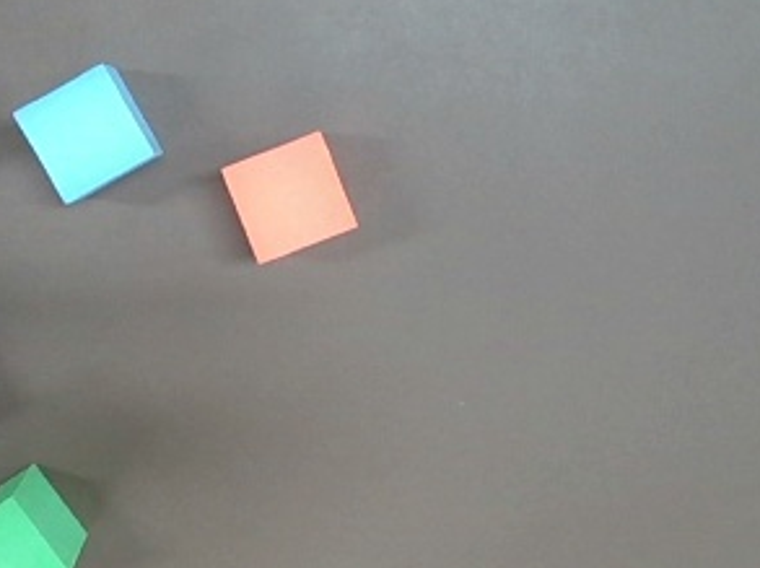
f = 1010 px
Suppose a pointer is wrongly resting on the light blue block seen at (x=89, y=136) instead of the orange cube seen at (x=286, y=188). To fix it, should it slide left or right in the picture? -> right
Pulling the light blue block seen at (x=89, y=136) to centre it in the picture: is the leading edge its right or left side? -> right
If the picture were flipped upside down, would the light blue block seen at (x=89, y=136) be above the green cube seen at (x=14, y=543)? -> no
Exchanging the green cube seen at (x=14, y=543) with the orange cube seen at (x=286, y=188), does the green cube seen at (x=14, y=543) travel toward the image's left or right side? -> right
